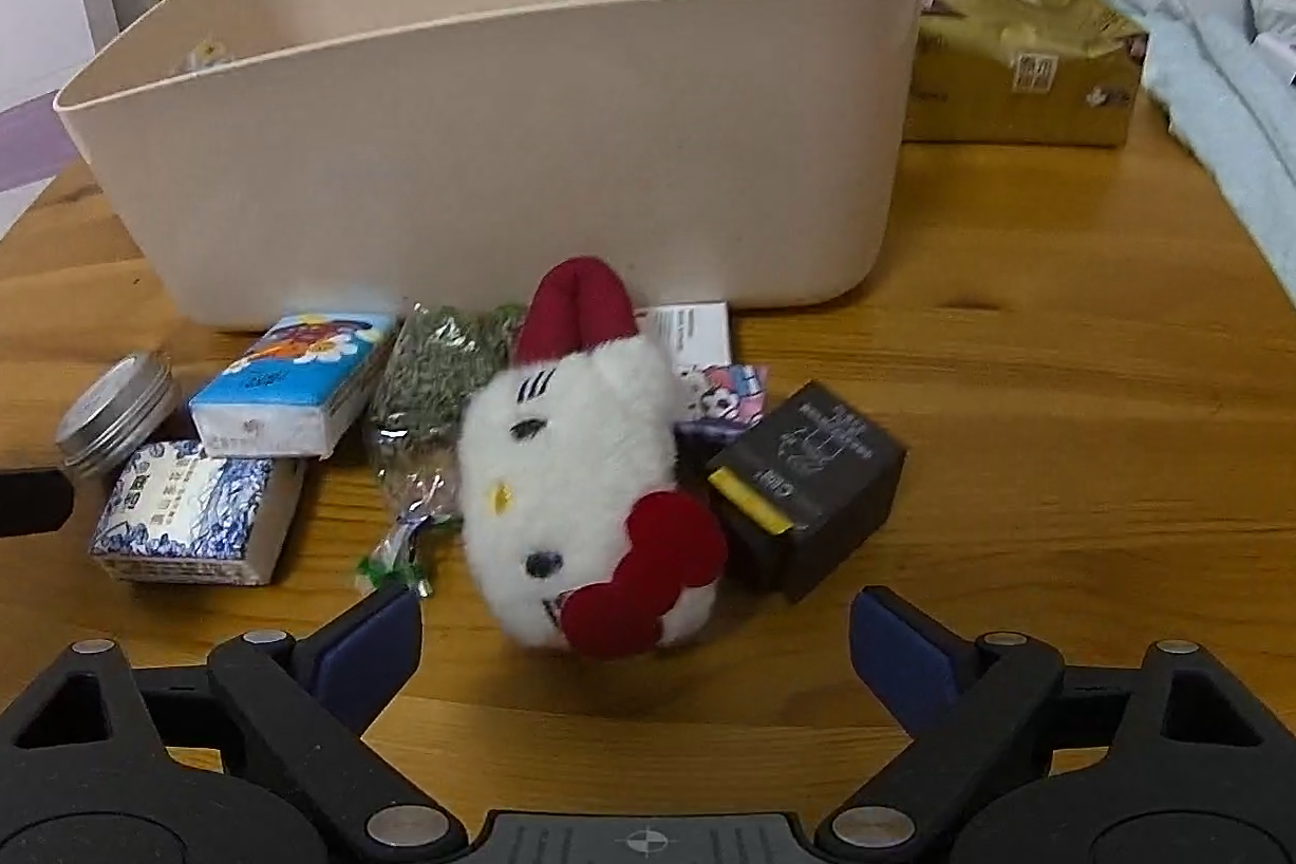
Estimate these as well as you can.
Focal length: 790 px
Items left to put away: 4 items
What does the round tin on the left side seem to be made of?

It seems to be made of silvery metal.

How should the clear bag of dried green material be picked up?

Gently, without crushing the contents

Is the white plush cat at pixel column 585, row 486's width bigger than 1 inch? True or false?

True.

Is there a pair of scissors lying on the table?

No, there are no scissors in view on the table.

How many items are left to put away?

There are 4 items left to put away.

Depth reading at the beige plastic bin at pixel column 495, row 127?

Approximately 8 inches.

